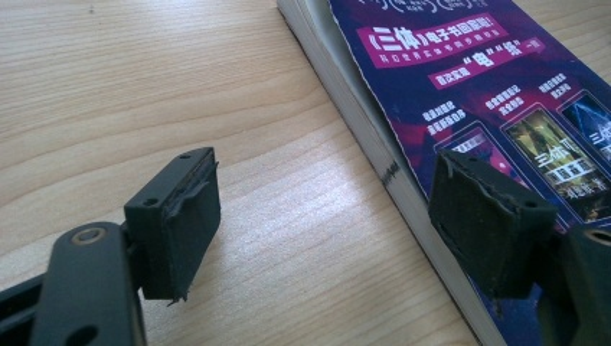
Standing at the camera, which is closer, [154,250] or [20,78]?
[154,250]

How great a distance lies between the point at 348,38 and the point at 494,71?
9.3 cm

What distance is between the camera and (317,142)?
0.143 meters

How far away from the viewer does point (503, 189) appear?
0.245ft

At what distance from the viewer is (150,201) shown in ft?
0.228

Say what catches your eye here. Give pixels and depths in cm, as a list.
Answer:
- magazine [461, 87]: 16.2 cm

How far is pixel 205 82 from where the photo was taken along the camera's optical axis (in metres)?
0.148

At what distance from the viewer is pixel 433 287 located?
119 mm

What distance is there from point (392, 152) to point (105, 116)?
0.393ft

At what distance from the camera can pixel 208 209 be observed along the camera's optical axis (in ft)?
0.297

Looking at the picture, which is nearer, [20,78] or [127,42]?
[20,78]

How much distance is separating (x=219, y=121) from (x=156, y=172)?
0.114 ft

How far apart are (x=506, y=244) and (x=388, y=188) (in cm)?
6.7

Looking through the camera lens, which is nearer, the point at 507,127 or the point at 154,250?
the point at 154,250

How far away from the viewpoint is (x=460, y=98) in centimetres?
15.7

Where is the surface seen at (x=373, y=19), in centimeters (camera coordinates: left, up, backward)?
(-3.8, 8.2, -16.7)

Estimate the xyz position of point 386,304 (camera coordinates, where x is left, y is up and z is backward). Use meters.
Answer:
(-0.030, -0.048, -0.113)

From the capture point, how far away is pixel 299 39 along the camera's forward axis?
0.567ft
